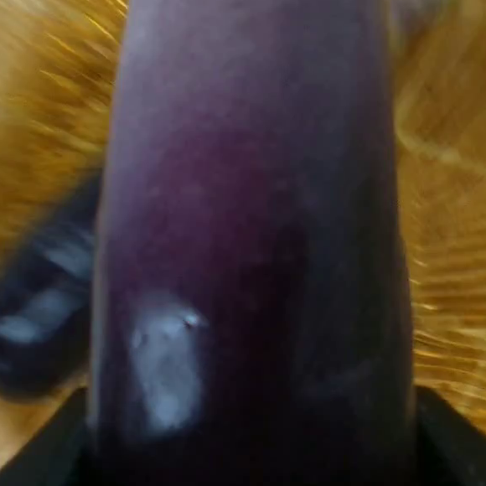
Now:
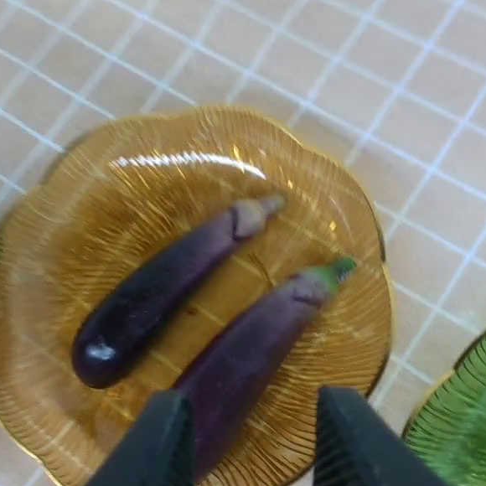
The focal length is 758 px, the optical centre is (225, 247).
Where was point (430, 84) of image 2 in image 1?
out of view
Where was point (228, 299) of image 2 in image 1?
hidden
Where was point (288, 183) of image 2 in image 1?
out of view
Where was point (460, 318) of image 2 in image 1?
out of view
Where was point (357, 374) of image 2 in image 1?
out of view
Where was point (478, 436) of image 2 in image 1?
out of view
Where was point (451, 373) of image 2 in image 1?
out of view
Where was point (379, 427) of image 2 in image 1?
on the gripper
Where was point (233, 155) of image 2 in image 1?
out of view
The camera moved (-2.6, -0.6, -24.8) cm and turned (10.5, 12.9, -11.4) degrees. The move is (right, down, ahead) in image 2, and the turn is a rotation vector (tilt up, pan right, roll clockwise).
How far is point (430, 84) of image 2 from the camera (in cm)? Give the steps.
Match in image 1: out of view, so can't triangulate
Depth by eye ≈ 50.1 cm
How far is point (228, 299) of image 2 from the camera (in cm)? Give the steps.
Match in image 1: hidden, so can't triangulate
Depth by eye ≈ 46.8 cm
